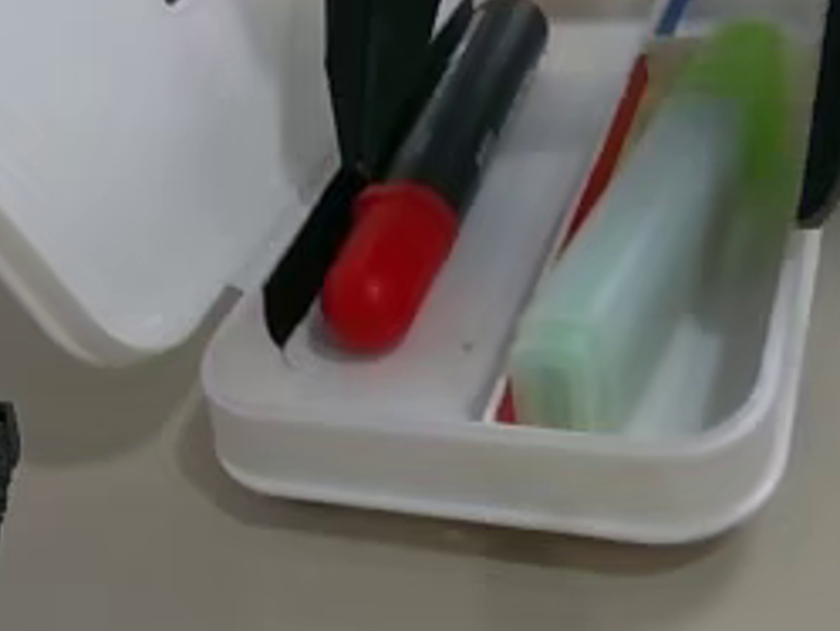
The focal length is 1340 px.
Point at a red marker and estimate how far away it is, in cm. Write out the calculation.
Location: (413, 214)
Opposite edges: (396, 155), (473, 190)
Size in the image = sqrt((473 - 396)^2 + (190 - 155)^2) = 85 px
Actual size ≈ 1.5 cm
Distance = focal length * actual size / size in the image = 1340 * 1.5 / 85 = 23.6 cm
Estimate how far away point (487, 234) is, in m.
0.24
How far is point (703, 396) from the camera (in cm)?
20.4
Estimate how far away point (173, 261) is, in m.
0.21
